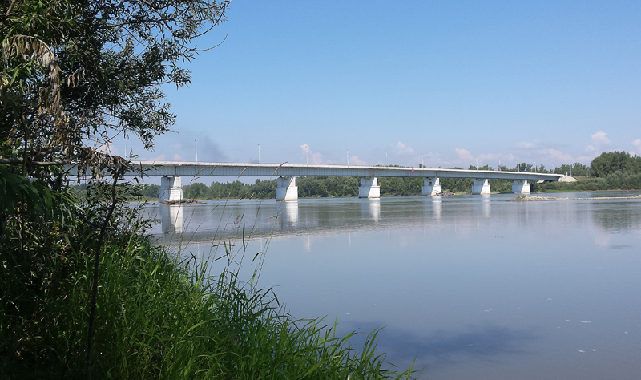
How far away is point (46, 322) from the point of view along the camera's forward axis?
4.59 meters

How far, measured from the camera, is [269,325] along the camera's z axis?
5309 mm

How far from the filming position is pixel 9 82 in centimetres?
453

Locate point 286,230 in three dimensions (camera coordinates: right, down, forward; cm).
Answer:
(-186, 222, 2545)

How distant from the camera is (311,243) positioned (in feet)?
61.9

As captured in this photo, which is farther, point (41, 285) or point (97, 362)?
point (41, 285)

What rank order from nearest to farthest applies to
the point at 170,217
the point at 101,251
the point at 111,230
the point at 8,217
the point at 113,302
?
the point at 8,217 → the point at 113,302 → the point at 101,251 → the point at 111,230 → the point at 170,217

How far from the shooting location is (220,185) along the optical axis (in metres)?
47.8

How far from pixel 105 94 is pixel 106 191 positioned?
2043 mm

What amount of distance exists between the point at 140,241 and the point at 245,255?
609cm

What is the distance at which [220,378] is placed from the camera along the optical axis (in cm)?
420

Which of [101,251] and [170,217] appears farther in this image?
[170,217]

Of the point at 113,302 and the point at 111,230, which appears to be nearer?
the point at 113,302

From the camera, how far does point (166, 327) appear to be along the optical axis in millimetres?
4594

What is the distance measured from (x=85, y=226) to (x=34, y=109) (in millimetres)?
2216

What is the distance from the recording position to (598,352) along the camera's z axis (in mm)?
6113

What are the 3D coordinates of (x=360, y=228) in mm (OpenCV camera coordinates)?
(2163, 2120, 25359)

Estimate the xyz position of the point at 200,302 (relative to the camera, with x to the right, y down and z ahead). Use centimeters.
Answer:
(-141, 132, 545)

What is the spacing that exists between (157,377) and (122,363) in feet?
1.06

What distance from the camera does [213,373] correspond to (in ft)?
13.8

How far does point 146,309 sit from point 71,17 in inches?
154

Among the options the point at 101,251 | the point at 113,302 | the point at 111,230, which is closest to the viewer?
the point at 113,302

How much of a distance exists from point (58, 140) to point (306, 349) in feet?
9.93
